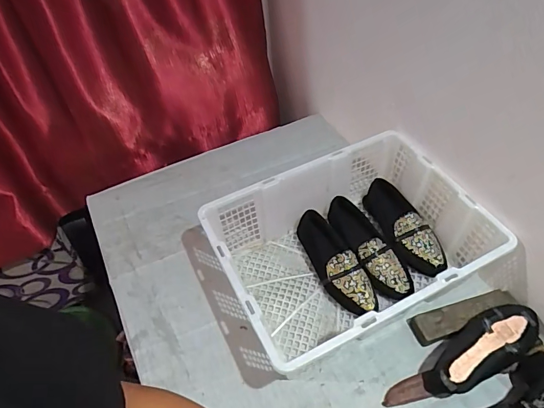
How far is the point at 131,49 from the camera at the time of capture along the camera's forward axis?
1026 mm

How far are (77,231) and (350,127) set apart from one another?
3.892 feet

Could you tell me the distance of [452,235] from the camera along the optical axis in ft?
2.656

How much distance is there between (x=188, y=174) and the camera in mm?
1059

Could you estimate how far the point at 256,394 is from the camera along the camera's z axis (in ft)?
2.292

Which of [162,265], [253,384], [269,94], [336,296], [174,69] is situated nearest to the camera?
[253,384]

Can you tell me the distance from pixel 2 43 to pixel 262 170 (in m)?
0.670

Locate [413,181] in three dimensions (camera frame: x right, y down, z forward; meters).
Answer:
(0.311, -0.050, 0.871)

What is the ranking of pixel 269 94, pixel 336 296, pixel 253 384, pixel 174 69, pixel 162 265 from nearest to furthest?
pixel 253 384, pixel 336 296, pixel 162 265, pixel 174 69, pixel 269 94

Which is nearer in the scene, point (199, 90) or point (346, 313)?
point (346, 313)

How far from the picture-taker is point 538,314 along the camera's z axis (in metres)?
0.717

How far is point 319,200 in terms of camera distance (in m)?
0.898

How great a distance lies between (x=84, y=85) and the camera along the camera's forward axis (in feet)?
3.367

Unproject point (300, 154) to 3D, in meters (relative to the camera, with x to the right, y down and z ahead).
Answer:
(0.077, -0.134, 1.073)

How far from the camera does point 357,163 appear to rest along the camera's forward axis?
89.3 centimetres

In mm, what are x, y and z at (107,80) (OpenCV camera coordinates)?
(-433, -326, 1040)

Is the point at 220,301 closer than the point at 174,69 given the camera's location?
Yes

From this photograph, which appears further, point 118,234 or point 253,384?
point 118,234

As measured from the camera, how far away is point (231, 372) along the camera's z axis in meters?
0.724

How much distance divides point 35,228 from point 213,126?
567 mm

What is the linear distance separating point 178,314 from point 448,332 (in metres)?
0.516

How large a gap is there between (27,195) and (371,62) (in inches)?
47.06

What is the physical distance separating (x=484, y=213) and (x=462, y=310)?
18.7 cm
